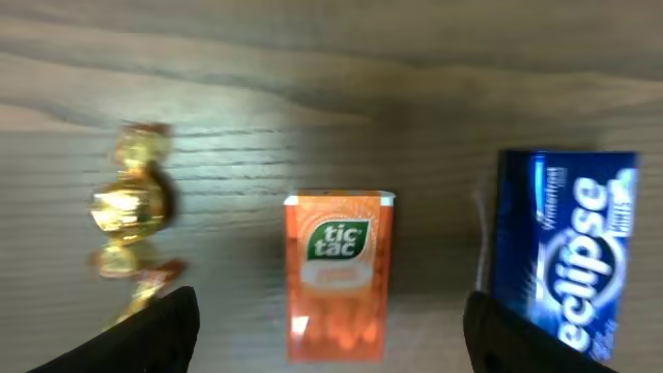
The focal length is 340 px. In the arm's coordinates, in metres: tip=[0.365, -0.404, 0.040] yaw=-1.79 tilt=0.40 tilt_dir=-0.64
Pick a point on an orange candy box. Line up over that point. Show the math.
Orange candy box: at (337, 271)
Spot straight below the gripper: (316, 274)
Gap right in the image ~ 0.008 m
Gap up in the image ~ 0.001 m
Image right, in the arm's axes = (cos(yaw), sin(yaw)) = (cos(-1.79), sin(-1.79)) = (-0.217, -0.976)
Image up, in the arm's axes = (-sin(yaw), cos(yaw)) = (0.976, -0.217)
Move = gap right * image right + gap up * image up = 0.008 * (-0.217, -0.976) + 0.001 * (0.976, -0.217) = (-0.001, -0.008) m
Target = tip + move = (0.365, -0.404) + (-0.001, -0.008) = (0.364, -0.412) m
Length of the move = sqrt((-0.001)**2 + (-0.008)**2) = 0.008 m
Lined up before the move (within 0.02 m)? 0.008 < 0.02, so yes
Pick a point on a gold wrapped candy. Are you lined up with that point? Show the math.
Gold wrapped candy: at (130, 211)
Spot straight below the gripper: (316, 274)
Gap right in the image ~ -0.068 m
Gap up in the image ~ 0.023 m
Image right, in the arm's axes = (cos(yaw), sin(yaw)) = (cos(-1.79), sin(-1.79)) = (-0.217, -0.976)
Image up, in the arm's axes = (-sin(yaw), cos(yaw)) = (0.976, -0.217)
Move = gap right * image right + gap up * image up = -0.068 * (-0.217, -0.976) + 0.023 * (0.976, -0.217) = (0.037, 0.061) m
Target = tip + move = (0.365, -0.404) + (0.037, 0.061) = (0.402, -0.343) m
Length of the move = sqrt(0.037**2 + 0.061**2) = 0.071 m
Lined up (within 0.02 m)? 0.071 >= 0.02, so no
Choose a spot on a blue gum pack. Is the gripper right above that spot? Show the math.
Blue gum pack: at (565, 260)
Spot straight below the gripper: (316, 274)
Gap right in the image ~ 0.086 m
Gap up in the image ~ 0.009 m
Image right, in the arm's axes = (cos(yaw), sin(yaw)) = (cos(-1.79), sin(-1.79)) = (-0.217, -0.976)
Image up, in the arm's axes = (-sin(yaw), cos(yaw)) = (0.976, -0.217)
Move = gap right * image right + gap up * image up = 0.086 * (-0.217, -0.976) + 0.009 * (0.976, -0.217) = (-0.010, -0.086) m
Target = tip + move = (0.365, -0.404) + (-0.010, -0.086) = (0.355, -0.490) m
Length of the move = sqrt((-0.010)**2 + (-0.086)**2) = 0.087 m
Lined up (within 0.02 m)? 0.087 >= 0.02, so no
